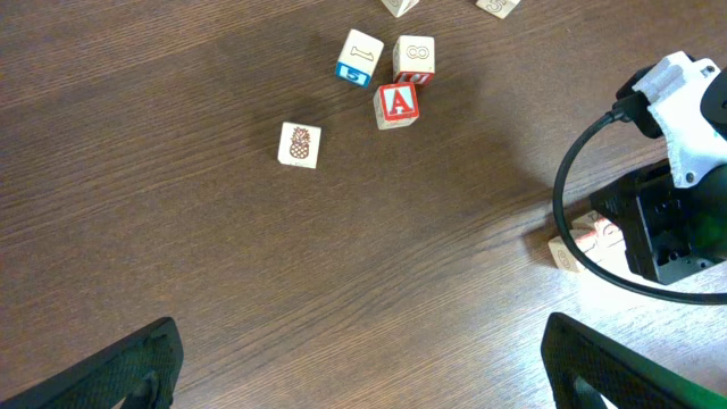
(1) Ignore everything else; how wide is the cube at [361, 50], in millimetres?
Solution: 28 millimeters
